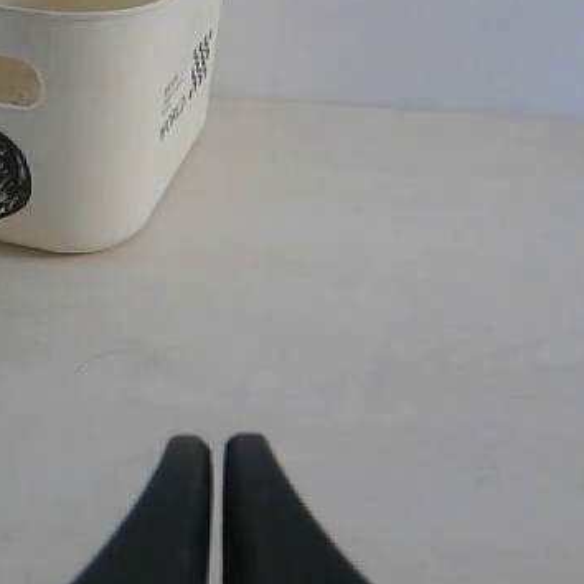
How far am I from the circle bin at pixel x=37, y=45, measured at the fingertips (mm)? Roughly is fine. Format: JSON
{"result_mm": 305}
